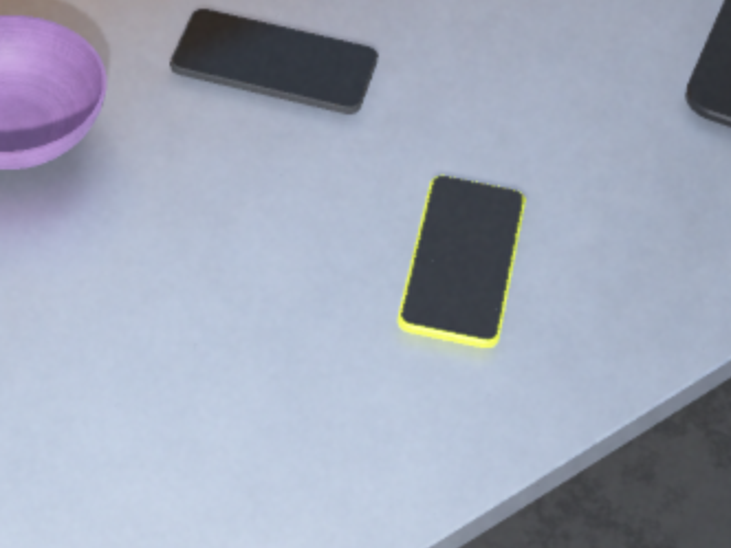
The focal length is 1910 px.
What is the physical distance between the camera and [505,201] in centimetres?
140.2

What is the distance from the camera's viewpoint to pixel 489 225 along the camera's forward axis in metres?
1.385

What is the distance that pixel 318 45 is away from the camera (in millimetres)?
1493

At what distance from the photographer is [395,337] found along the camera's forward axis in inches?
52.05

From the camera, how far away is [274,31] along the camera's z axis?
1498 millimetres

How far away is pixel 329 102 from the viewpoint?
1453 mm

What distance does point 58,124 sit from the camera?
1419 millimetres

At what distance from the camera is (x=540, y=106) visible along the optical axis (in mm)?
1480

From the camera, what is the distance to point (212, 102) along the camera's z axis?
1454mm
